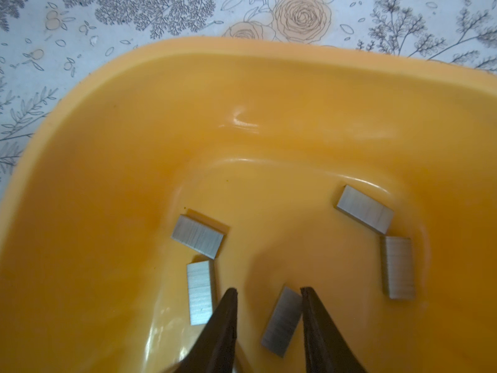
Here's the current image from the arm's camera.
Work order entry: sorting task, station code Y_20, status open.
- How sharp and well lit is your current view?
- The view is somewhat soft and grainy, with dim, uneven light and a few glossy reflections.
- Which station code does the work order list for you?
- The work order lists station code Y_20.
- how long is the staples at 198,237
Answer in a sentence.
- The actual length of the staples at 198,237 is close to 2.6 centimeters.
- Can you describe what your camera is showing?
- I see several small silvery blocks that look like strips of staples in a yellow-orange plastic container on a floral-patterned surface, with dark gripper fingers at the bottom.
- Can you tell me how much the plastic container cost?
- No, I can't tell its price from the picture.
